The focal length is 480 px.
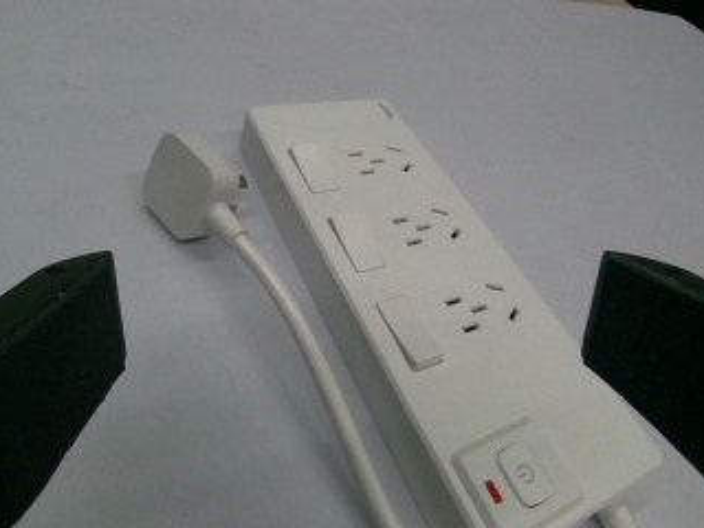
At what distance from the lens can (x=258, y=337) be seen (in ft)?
0.61

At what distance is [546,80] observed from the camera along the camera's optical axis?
1.334 ft

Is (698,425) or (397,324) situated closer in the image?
(698,425)

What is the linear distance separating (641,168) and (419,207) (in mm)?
229

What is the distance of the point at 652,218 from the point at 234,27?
0.30 m

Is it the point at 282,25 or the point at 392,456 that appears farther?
the point at 282,25

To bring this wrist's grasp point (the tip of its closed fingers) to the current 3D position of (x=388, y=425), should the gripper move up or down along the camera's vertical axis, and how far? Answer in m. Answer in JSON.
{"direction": "down", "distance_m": 0.056}

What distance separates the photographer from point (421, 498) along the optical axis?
0.16 m

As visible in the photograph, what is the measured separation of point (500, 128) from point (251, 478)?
0.28 metres

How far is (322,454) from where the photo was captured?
16.6 centimetres

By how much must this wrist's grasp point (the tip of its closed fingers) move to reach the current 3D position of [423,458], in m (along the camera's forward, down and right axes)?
(0.044, 0.061, 0.020)

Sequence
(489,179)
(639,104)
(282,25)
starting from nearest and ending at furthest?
(489,179), (282,25), (639,104)

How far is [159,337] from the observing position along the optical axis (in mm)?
173

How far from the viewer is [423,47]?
1.246 feet

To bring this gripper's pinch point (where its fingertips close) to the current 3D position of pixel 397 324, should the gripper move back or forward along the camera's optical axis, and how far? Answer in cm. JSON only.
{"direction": "forward", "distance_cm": 6.6}

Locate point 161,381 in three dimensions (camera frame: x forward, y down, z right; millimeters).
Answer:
(164, 41, -67)

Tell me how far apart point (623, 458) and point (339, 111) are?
198mm

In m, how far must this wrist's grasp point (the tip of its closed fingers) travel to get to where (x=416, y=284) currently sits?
0.09

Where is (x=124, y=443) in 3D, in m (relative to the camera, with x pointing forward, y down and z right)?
(0.148, 0.058, -0.073)

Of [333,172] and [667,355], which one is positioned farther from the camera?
[333,172]

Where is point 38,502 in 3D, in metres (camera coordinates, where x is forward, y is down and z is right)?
(0.132, 0.069, -0.091)

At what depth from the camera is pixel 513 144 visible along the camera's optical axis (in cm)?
33.0

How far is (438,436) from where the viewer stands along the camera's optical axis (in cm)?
15.7

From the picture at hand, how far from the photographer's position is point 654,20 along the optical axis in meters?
0.61

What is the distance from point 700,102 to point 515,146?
0.918 feet

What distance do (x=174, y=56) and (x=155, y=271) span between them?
0.16 metres

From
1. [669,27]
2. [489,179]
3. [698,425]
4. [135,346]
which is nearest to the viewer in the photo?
[698,425]
